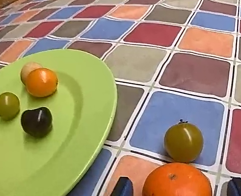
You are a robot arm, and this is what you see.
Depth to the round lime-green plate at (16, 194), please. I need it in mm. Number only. 144
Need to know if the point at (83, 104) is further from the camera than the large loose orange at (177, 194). Yes
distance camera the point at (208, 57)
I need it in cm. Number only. 24.3
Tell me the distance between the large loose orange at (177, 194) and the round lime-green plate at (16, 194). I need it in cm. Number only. 12.0
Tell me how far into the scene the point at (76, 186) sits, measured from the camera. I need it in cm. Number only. 15.3
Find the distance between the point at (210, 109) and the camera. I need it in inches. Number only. 7.2
